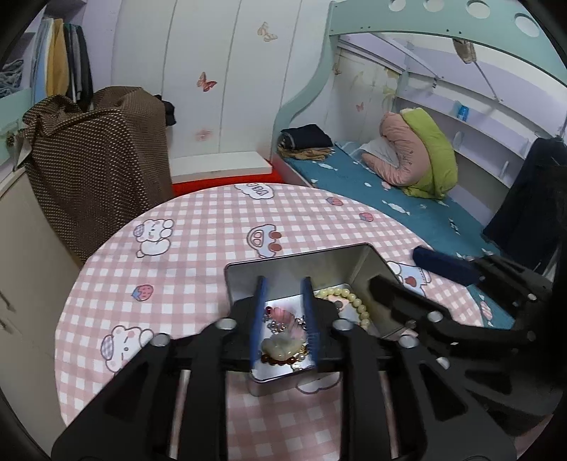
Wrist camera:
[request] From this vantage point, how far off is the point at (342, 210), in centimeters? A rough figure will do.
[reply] The camera is 38 centimeters from the point at (342, 210).
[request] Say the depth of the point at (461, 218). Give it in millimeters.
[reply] It's 1118 millimeters away.
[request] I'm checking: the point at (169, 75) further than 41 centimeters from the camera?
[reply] yes
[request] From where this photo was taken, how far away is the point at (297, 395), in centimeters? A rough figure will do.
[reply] Maybe 14 centimeters.
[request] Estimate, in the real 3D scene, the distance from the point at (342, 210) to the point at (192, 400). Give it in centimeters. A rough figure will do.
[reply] Roughly 37 centimeters in a straight line.
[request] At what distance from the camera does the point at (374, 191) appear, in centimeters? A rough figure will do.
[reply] That's 115 centimeters.
